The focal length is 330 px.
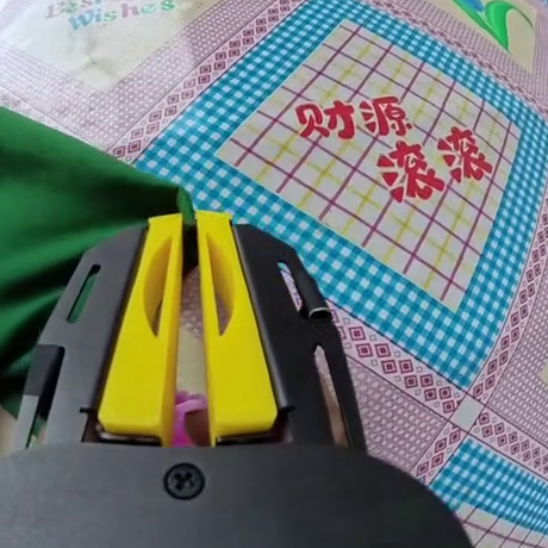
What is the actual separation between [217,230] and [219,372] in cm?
5.1

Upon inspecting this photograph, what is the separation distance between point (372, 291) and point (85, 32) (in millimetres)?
296

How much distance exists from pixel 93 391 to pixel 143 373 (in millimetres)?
11

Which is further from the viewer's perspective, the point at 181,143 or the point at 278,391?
the point at 181,143

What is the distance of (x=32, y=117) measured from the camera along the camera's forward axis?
0.601 ft

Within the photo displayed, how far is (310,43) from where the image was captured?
8.67 inches

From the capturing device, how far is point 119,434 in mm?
59

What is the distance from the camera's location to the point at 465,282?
0.198 metres

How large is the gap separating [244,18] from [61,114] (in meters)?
0.165

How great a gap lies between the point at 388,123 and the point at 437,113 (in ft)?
0.154

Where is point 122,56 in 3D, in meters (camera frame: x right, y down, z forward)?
(-0.110, -0.164, 0.201)

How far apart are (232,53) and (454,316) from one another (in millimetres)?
231

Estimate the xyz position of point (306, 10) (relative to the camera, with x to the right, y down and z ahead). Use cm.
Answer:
(3.9, -21.4, 22.7)

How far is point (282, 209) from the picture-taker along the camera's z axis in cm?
19.2

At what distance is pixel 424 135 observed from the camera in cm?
21.5

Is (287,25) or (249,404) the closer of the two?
(249,404)

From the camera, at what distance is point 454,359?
0.619ft

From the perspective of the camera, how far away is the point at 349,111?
21.1 centimetres

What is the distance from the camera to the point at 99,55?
0.199 metres

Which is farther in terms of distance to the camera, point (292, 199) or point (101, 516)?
point (292, 199)

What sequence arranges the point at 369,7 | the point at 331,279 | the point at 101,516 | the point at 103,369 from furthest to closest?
the point at 369,7 → the point at 331,279 → the point at 103,369 → the point at 101,516

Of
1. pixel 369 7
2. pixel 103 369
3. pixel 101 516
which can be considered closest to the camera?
pixel 101 516

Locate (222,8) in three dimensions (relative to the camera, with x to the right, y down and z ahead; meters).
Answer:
(-0.033, -0.216, 0.220)
